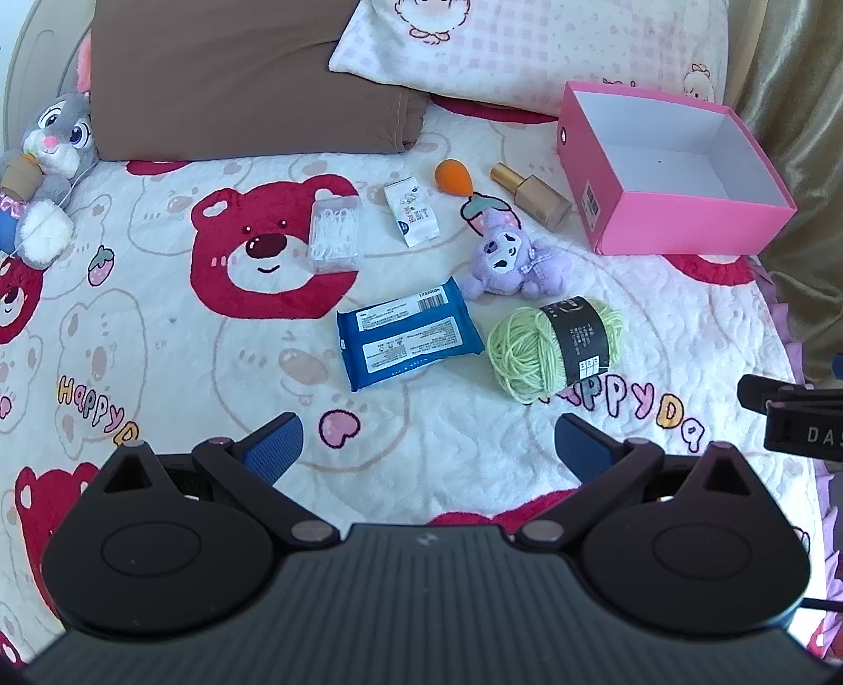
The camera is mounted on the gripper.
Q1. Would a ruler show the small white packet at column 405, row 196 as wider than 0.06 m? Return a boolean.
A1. False

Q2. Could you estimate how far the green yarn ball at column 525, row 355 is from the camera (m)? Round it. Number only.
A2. 0.30

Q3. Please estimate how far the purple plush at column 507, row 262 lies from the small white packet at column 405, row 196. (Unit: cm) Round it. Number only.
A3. 15

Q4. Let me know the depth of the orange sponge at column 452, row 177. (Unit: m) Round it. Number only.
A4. 0.44

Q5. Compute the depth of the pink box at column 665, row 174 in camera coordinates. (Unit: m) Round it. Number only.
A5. 0.46

